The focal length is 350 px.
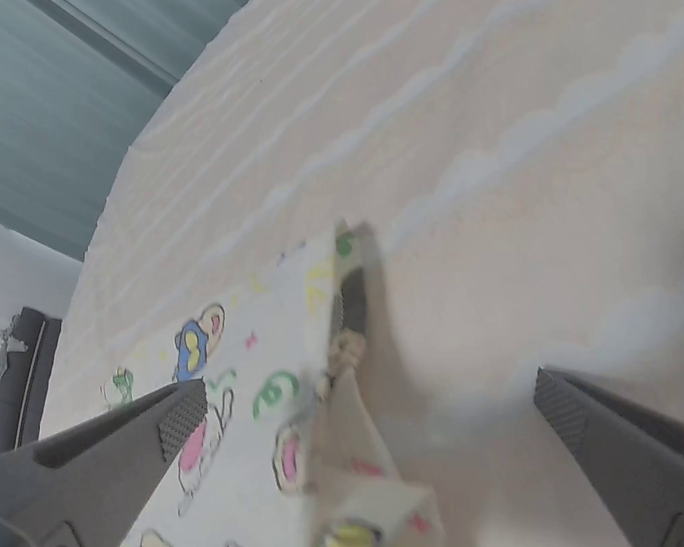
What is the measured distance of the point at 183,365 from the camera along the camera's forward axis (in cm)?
19.2

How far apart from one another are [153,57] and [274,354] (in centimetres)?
154.9

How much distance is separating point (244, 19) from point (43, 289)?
2.137 m

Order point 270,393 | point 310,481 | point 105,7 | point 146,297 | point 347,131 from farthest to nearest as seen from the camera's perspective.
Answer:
point 105,7 > point 146,297 > point 347,131 > point 270,393 > point 310,481

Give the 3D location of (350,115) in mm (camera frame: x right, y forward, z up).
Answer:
(5, 200, 95)

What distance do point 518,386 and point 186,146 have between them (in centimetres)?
52.8

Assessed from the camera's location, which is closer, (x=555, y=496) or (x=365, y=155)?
(x=555, y=496)

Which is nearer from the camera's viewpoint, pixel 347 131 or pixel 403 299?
pixel 403 299

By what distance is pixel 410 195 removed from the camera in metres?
0.146

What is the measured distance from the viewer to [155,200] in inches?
18.95

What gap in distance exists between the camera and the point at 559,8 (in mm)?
116

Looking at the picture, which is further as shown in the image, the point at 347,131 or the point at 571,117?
the point at 347,131

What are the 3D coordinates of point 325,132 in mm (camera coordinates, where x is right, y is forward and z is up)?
(-11, 213, 89)

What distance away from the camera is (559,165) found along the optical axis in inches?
4.06

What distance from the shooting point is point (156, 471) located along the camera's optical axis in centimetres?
7.7

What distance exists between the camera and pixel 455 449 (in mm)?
101

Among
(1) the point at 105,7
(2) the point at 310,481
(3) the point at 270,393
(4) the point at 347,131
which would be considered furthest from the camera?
(1) the point at 105,7

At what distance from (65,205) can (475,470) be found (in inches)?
89.50

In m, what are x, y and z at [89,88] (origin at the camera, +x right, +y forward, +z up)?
(-1.111, 1.190, 0.745)

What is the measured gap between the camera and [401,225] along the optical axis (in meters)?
0.144

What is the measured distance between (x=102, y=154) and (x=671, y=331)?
77.37 inches

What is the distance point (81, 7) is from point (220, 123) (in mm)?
1286

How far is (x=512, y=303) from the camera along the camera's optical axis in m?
0.104
